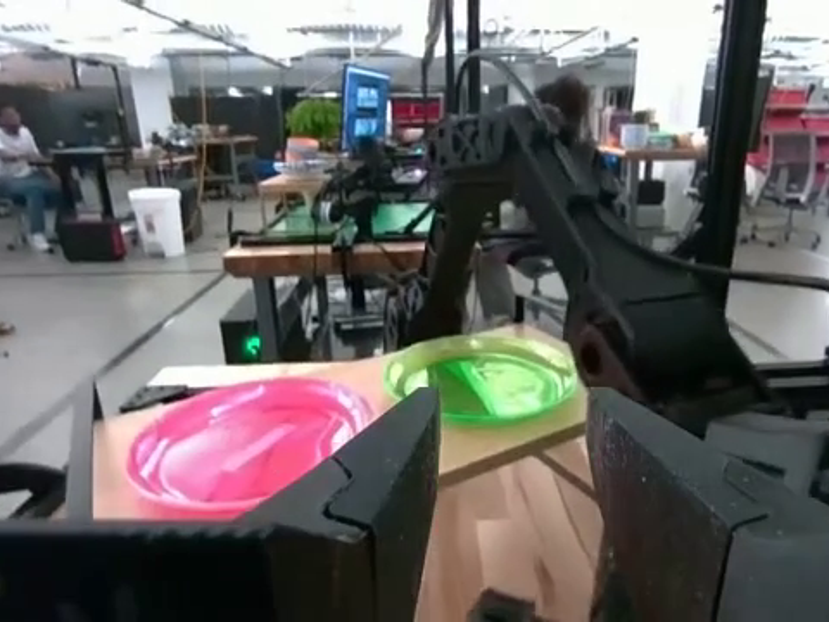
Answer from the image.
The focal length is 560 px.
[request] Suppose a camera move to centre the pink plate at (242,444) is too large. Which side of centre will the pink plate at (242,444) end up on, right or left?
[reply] Right.
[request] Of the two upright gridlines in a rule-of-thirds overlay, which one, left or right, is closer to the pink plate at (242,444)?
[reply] Left.
